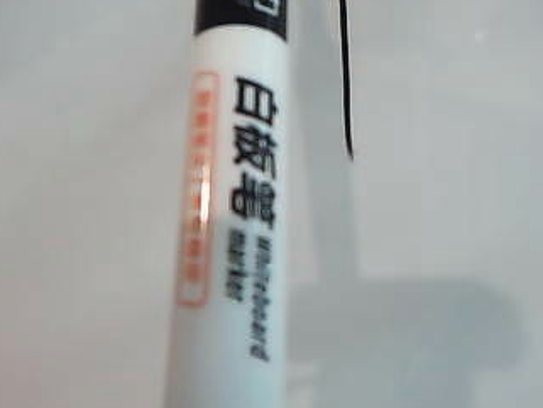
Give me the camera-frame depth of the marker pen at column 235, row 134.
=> 4.3 in
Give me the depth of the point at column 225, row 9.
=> 4.6 in
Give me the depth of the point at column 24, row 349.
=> 18.5 in
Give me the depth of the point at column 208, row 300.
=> 3.9 in
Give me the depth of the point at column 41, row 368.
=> 18.6 in
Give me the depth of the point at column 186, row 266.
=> 4.1 in
